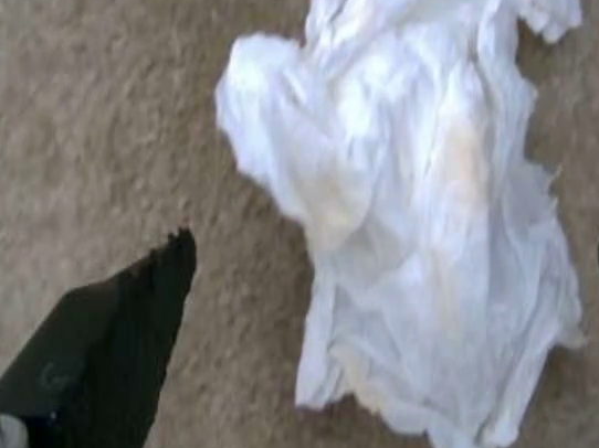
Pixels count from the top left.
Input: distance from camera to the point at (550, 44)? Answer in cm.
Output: That's 15.6 cm.
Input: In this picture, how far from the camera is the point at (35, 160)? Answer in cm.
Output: Roughly 14.8 cm from the viewpoint.
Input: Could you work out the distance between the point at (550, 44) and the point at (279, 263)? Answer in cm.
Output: My estimate is 9.5 cm.
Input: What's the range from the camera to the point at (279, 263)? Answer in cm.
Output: The point at (279, 263) sits about 14.4 cm away.
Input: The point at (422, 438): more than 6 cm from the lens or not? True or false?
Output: True.
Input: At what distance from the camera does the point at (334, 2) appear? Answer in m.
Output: I'd say 0.140 m.
